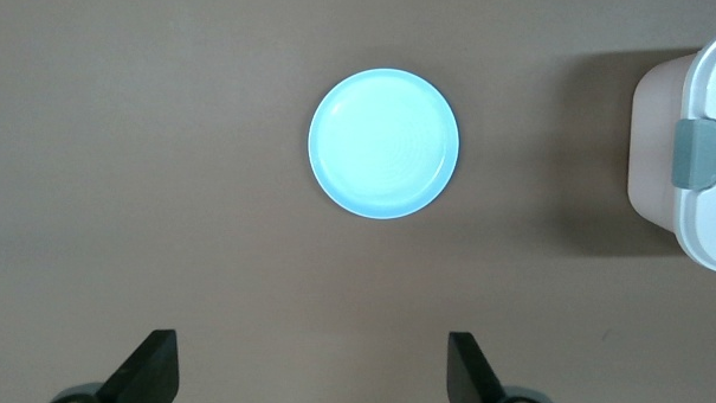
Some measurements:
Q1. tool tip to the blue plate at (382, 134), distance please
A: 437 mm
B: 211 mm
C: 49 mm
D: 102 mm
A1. A: 437 mm

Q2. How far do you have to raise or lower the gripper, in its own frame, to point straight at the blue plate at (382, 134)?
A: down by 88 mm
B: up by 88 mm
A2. B: up by 88 mm

